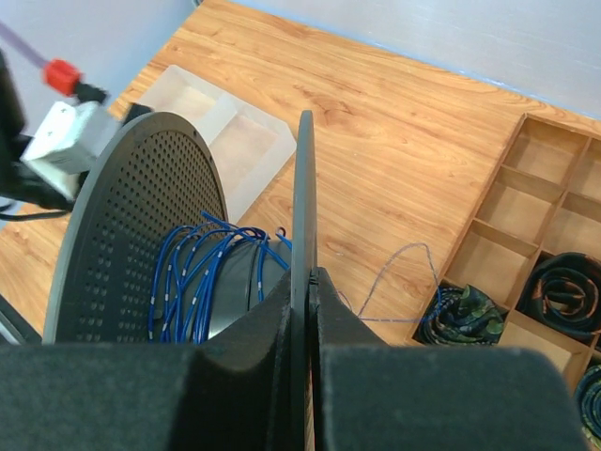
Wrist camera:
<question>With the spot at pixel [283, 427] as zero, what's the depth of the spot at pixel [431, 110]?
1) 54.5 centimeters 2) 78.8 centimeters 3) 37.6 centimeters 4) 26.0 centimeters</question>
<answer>1) 54.5 centimeters</answer>
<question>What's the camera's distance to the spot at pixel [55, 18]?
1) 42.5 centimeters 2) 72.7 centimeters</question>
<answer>2) 72.7 centimeters</answer>
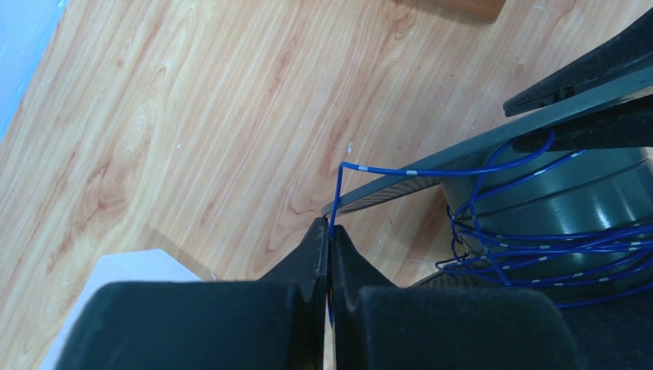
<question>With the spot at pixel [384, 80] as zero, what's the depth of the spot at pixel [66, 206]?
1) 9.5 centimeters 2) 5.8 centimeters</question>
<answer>2) 5.8 centimeters</answer>
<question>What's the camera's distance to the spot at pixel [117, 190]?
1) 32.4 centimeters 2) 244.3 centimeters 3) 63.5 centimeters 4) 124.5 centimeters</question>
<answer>1) 32.4 centimeters</answer>
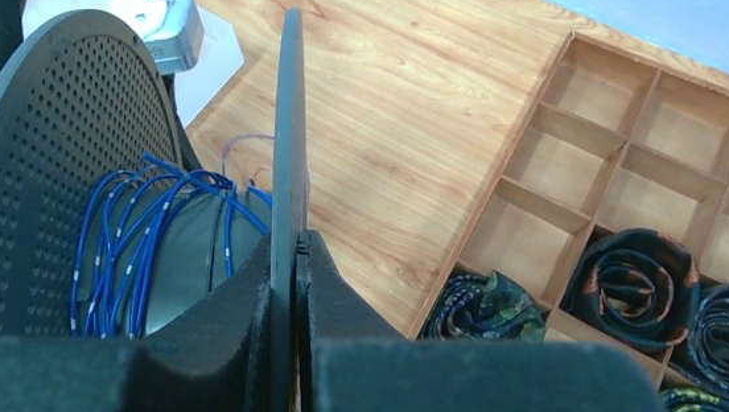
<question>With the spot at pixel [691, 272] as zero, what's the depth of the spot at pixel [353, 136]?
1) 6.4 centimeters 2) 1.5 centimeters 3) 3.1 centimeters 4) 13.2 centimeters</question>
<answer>4) 13.2 centimeters</answer>
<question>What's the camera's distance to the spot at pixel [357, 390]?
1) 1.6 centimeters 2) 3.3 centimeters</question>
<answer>2) 3.3 centimeters</answer>
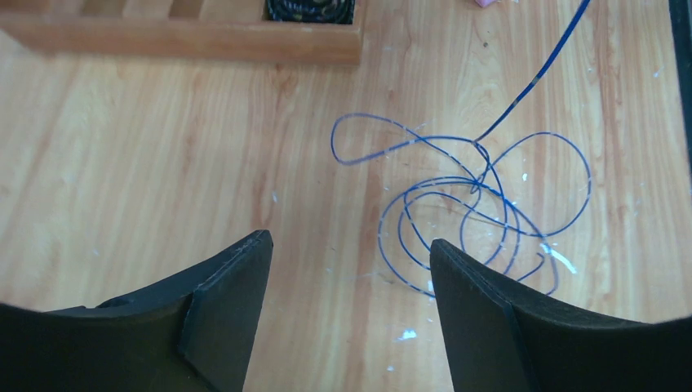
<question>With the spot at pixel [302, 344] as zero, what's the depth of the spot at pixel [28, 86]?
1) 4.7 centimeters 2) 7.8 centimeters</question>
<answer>2) 7.8 centimeters</answer>
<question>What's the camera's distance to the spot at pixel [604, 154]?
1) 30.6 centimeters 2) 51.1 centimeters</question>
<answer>1) 30.6 centimeters</answer>
